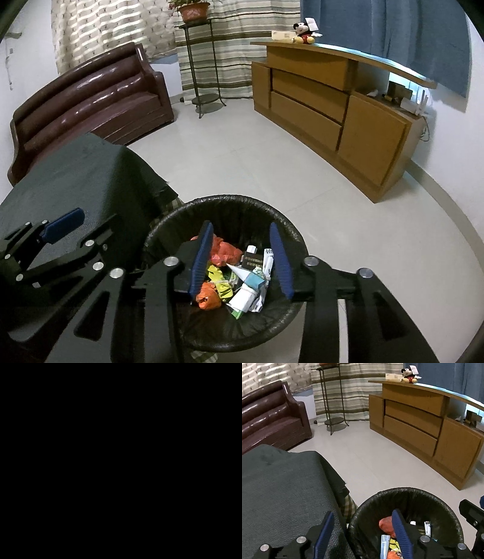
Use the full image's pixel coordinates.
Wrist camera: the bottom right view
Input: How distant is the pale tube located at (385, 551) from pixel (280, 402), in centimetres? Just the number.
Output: 211.3
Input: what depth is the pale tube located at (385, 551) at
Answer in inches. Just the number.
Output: 9.1
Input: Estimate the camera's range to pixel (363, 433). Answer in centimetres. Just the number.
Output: 160.9
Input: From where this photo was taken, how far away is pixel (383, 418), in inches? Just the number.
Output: 53.5
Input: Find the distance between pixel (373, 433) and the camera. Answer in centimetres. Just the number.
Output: 159.1
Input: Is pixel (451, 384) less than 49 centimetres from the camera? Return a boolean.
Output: false
